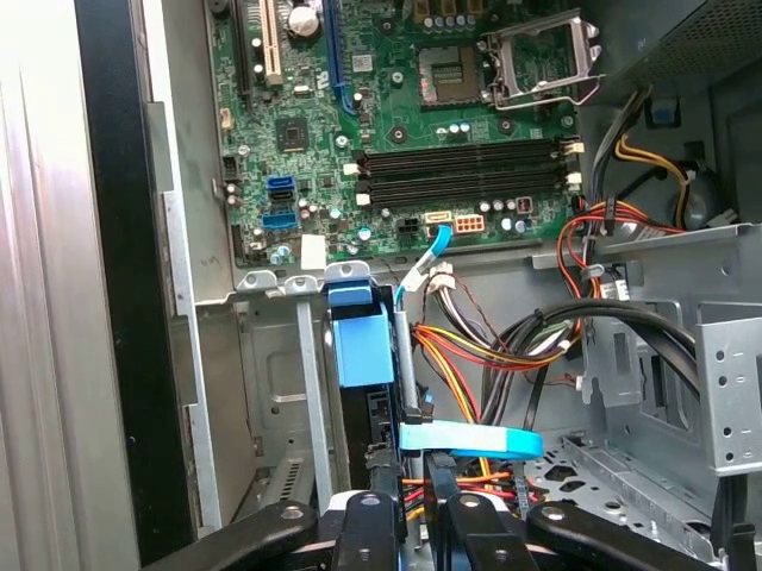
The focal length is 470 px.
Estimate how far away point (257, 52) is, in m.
0.31
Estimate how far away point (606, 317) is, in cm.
26.0
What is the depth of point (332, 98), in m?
0.32
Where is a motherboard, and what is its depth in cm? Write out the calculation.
Pixel: (372, 133)
Edges: (220, 134), (575, 134)
Size in the image = 575 - 220 = 355 px
Actual size: about 24.2 cm
Distance from the camera = focal length * actual size / size in the image = 470 * 24.2 / 355 = 32.0 cm
